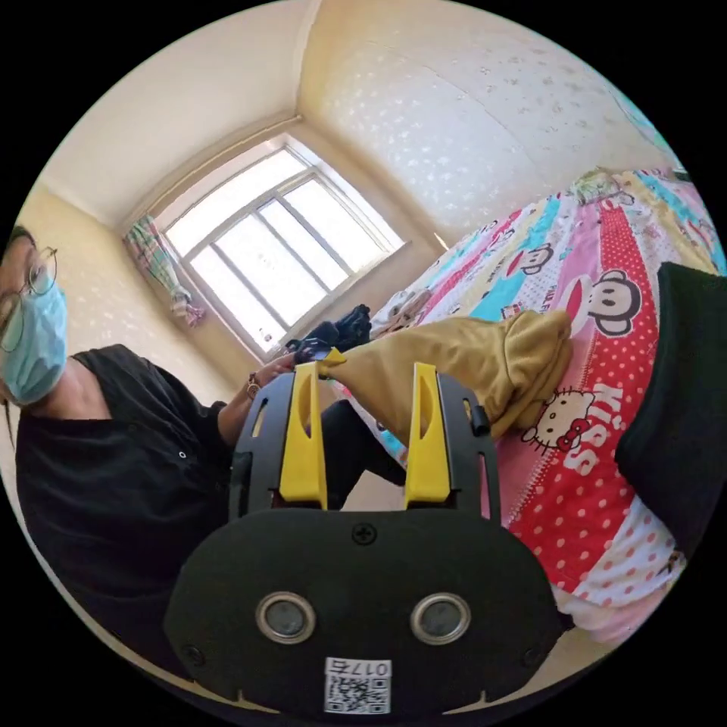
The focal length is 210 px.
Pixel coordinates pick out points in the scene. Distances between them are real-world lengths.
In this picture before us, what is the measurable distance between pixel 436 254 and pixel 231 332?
2.001 meters

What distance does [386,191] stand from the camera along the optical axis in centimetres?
166.6

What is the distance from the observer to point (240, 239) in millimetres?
1574

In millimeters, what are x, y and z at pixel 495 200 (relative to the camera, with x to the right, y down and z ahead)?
(921, -1178, 1010)

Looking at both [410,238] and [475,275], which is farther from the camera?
[410,238]

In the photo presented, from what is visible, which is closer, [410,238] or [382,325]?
[382,325]

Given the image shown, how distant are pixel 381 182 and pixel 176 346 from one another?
2.312 meters

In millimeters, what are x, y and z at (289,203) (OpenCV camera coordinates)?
(-733, -1665, 1657)

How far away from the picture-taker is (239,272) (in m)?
1.602

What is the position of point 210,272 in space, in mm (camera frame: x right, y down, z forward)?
(-1402, -902, 1533)

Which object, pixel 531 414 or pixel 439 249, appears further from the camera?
pixel 439 249

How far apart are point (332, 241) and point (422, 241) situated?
0.884 meters

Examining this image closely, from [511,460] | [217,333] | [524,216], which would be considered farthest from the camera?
[217,333]

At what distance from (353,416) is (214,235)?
7.150 feet

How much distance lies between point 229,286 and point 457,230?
6.803 feet

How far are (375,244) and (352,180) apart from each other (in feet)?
2.346

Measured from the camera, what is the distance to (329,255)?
1.798m

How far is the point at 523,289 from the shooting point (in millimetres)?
396

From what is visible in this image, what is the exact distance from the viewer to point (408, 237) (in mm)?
1773

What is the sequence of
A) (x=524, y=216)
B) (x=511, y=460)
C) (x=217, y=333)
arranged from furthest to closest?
(x=217, y=333) > (x=524, y=216) > (x=511, y=460)

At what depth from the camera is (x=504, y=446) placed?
7.28 inches

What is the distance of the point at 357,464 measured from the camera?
0.573 metres

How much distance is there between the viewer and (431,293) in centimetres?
90.5
